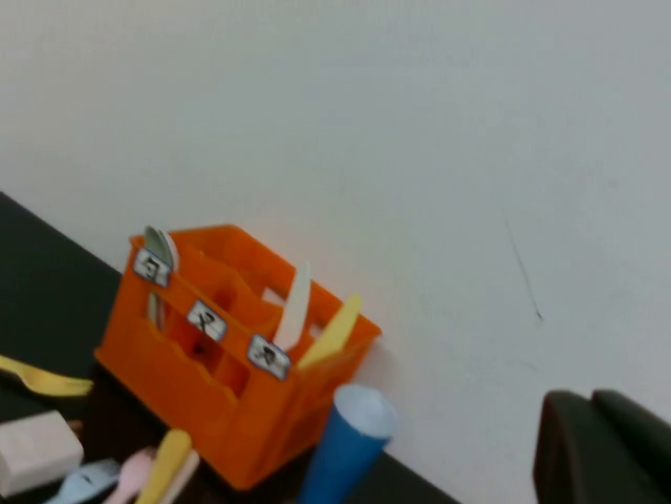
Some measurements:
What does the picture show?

A tilted view of an orange utensil holder on a dark surface against a pale wall, with a blue cup-like object, colourful utensils and a white block nearby.

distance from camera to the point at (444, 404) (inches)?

24.2 inches

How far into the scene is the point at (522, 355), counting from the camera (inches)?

22.4 inches

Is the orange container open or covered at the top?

Open at the top

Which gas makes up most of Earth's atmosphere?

Nitrogen

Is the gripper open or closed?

It's not clear, as only a dark part at the lower right edge is visible.

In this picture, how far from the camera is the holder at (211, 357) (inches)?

22.8 inches

